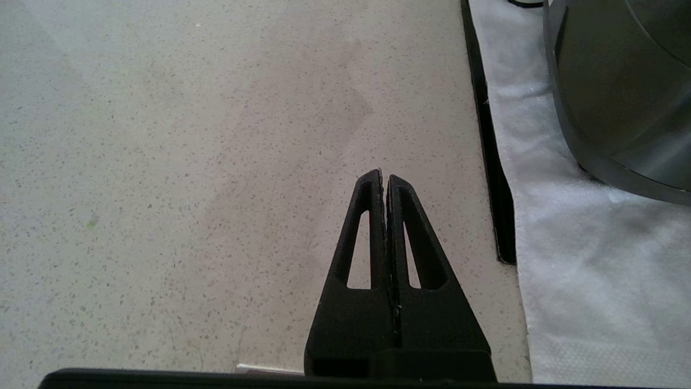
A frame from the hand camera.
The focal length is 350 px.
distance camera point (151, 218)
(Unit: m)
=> 0.339 metres.
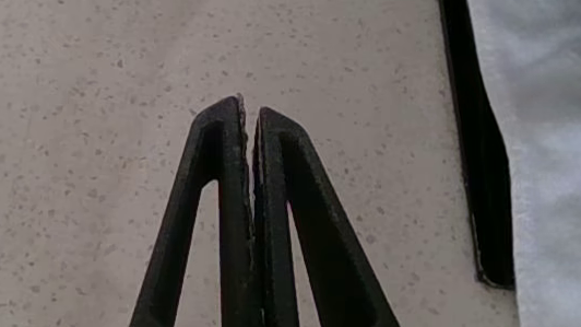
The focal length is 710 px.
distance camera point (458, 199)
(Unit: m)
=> 0.352 metres.
